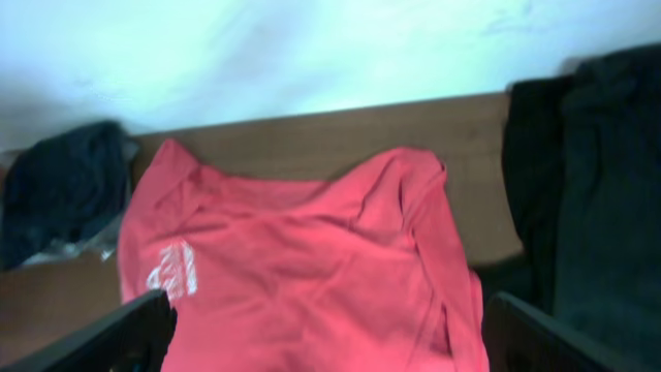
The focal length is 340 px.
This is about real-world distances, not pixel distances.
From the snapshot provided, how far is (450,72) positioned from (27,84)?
71.4 cm

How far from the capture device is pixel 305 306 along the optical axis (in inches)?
19.63

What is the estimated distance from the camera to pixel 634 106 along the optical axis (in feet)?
1.417

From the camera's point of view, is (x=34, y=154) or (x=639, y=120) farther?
(x=34, y=154)

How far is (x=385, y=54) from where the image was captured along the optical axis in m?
0.469

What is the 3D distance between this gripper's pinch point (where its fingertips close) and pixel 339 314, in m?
0.415

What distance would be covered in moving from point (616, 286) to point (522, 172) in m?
0.172

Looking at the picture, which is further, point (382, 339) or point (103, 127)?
point (103, 127)

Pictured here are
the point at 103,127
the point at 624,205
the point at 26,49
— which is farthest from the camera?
the point at 103,127

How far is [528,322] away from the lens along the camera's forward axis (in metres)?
0.075

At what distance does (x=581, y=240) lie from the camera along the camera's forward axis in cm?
41.3

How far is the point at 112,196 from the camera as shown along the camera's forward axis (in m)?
0.632

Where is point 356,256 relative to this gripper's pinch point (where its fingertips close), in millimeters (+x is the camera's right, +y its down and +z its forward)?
(44, 73, 410)

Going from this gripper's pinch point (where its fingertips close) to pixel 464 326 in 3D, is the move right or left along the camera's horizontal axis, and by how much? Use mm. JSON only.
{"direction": "right", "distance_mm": 177}

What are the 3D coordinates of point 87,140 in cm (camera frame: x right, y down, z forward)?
(-45.8, -8.6, 63.3)

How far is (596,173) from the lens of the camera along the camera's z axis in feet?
1.422

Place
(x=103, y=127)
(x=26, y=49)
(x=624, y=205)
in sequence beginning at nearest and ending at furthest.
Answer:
(x=624, y=205), (x=26, y=49), (x=103, y=127)

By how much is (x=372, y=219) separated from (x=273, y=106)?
0.274 m

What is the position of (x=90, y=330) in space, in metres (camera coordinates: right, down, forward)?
(-0.048, 0.029, 0.067)

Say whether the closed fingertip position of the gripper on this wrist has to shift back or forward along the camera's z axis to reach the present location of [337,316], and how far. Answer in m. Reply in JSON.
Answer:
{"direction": "forward", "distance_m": 0.386}

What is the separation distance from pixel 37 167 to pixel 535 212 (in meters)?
0.902

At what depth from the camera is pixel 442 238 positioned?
472 millimetres

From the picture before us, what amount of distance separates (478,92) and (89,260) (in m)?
0.781

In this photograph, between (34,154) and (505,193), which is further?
(34,154)

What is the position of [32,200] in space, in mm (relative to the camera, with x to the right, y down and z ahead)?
(-583, 31, 655)

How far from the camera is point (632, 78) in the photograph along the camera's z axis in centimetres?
42.6

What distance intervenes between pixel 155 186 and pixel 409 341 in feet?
1.709
